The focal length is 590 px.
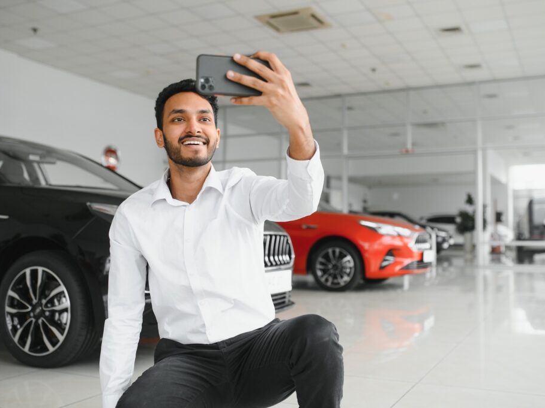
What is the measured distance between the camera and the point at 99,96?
1270cm

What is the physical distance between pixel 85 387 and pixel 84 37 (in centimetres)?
817

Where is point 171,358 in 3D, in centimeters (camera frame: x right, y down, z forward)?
(-28, 44, 168)

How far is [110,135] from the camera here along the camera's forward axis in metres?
12.8

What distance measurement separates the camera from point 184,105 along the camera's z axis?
1677 mm

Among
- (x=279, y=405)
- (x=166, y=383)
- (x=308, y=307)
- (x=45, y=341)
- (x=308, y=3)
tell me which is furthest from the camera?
(x=308, y=3)

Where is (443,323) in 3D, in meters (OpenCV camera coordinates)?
(1.37, 0.96, 4.76)

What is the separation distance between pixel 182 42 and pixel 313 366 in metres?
9.11

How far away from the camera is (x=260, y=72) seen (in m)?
1.22

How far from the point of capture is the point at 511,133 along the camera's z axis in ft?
52.2

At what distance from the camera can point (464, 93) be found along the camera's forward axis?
1293 centimetres

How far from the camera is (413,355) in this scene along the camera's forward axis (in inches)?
141

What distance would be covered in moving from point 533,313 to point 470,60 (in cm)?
665

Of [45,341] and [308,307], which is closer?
[45,341]

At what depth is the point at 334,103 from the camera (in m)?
14.0

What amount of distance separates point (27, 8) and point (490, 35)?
6957 mm

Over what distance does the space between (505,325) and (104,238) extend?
3.20 metres

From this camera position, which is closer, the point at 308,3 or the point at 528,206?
the point at 308,3

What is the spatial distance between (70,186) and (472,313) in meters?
3.61

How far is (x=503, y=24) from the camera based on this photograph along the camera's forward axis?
8.79m

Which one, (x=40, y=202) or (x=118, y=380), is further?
(x=40, y=202)

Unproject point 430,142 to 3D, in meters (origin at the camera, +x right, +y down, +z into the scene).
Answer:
(4.60, -1.78, 17.27)

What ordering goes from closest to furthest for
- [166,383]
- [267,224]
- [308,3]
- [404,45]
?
1. [166,383]
2. [267,224]
3. [308,3]
4. [404,45]
